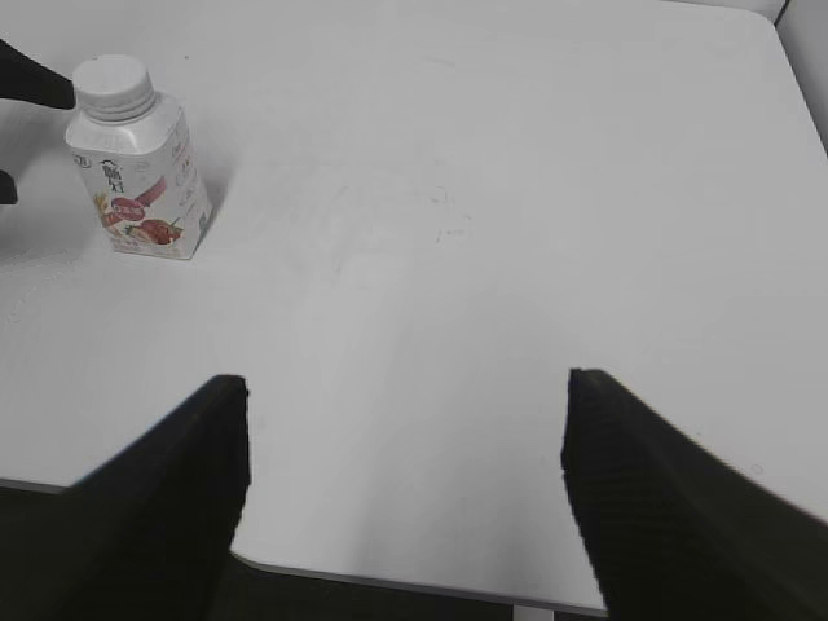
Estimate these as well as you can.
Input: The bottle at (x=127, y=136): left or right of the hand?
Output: left
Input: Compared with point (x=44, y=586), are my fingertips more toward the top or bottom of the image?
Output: top
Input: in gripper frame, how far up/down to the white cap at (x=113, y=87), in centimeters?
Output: up 2.8 centimeters
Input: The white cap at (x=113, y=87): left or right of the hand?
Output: left
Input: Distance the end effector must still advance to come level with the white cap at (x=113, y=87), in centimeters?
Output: 26.5 centimeters
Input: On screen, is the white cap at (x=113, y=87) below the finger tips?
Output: no
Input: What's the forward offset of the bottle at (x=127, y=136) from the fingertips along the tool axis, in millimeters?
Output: 266 millimeters
